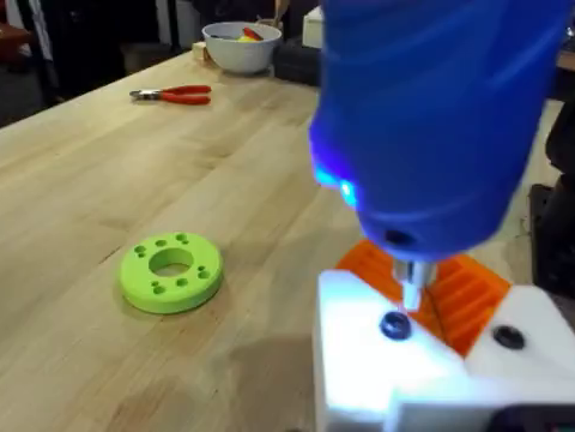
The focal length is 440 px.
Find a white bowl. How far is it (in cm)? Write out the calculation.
Position in the image: (240, 47)
Edges: (206, 48), (273, 48)
Apparent size = 273 - 206 = 67 px
True size ≈ 12.6 cm
Distance = focal length × true size / apparent size = 440 × 12.6 / 67 = 82.7 cm
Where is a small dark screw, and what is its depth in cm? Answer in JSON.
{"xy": [397, 324], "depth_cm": 11.1}
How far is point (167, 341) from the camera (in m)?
0.340
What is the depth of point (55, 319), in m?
0.351
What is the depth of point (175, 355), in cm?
33.1
